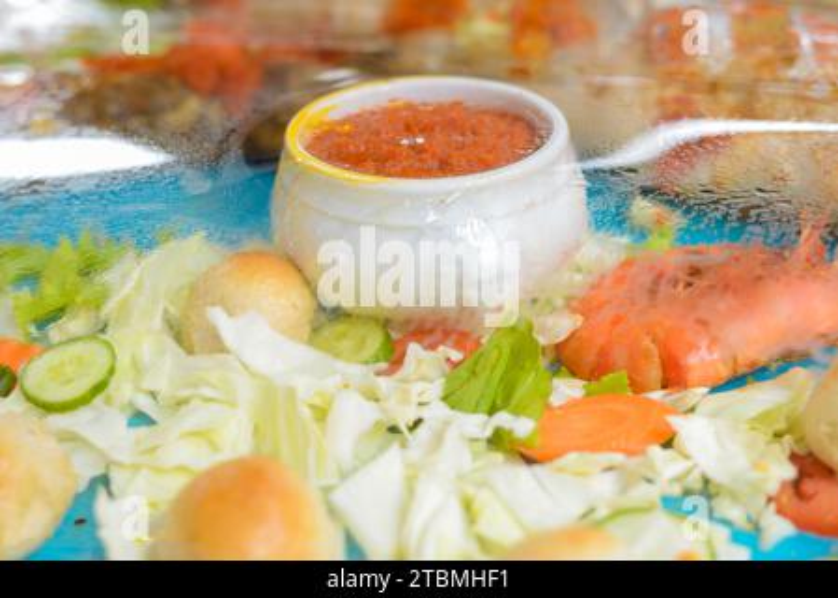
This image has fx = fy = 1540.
* **depth reading for the small round potato at pixel (249,296):** 0.472 m.
* **the sliced carrot at pixel (601,427) distance from viewpoint:** 0.444 m.
* **distance camera to the white ceramic bowl in background:** 0.467 m.
* **the sliced carrot at pixel (601,427) → the small round potato at pixel (249,296) length:** 0.115 m.
